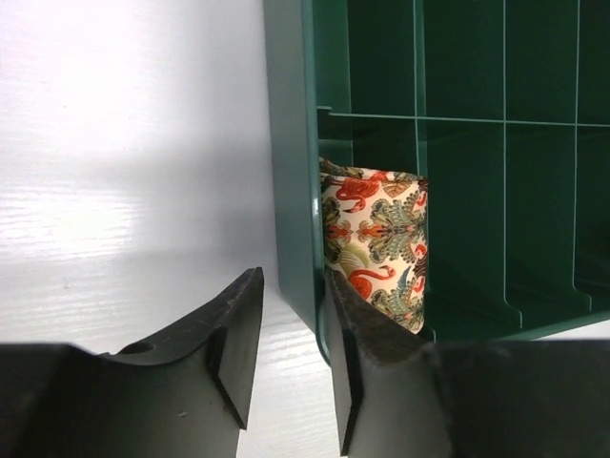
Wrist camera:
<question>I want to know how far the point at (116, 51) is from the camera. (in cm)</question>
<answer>19 cm</answer>
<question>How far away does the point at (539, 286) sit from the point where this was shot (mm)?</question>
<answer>250 mm</answer>
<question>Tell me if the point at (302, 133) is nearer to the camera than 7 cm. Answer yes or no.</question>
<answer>No</answer>
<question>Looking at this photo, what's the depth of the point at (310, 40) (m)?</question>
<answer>0.14 m</answer>
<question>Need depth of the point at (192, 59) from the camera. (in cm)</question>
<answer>20 cm</answer>
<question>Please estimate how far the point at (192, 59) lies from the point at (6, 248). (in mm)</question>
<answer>134 mm</answer>
